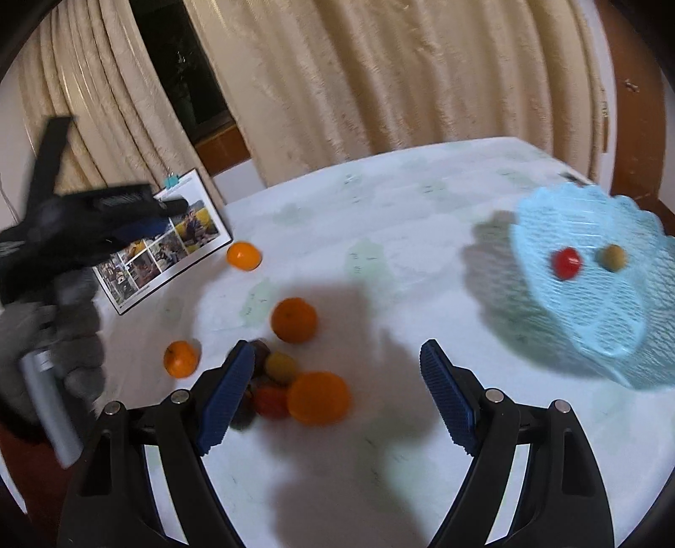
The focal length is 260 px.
Suppose the photo is turned upside down. Does the orange near (x=294, y=320) end up nearer the top than the red tomato near (x=270, y=404)? No.
Does a band rising from the image's bottom edge touch the orange near (x=294, y=320) before it touches the red tomato near (x=270, y=404)? No.
